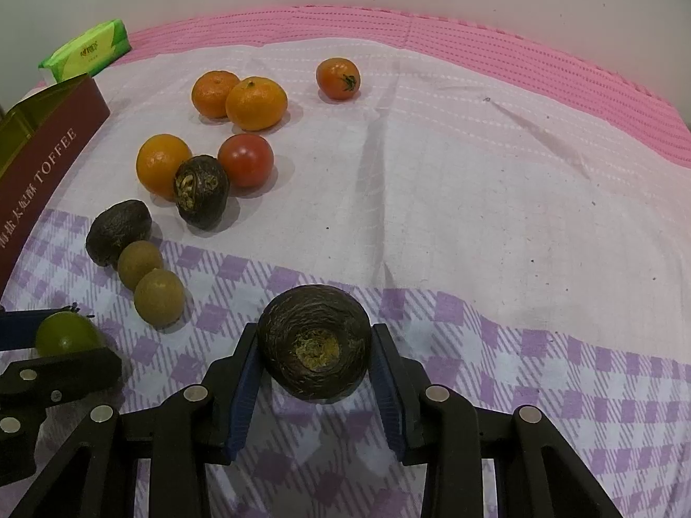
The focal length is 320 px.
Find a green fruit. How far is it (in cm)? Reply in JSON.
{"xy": [65, 332], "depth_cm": 10.0}
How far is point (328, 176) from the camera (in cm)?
17.5
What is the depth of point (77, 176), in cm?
20.5
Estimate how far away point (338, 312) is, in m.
0.105
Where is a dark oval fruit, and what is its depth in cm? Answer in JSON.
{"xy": [314, 330], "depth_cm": 10.3}
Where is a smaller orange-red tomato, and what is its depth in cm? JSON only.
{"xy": [244, 155], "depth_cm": 15.6}
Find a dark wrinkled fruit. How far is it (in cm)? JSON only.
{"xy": [201, 181], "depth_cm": 14.3}
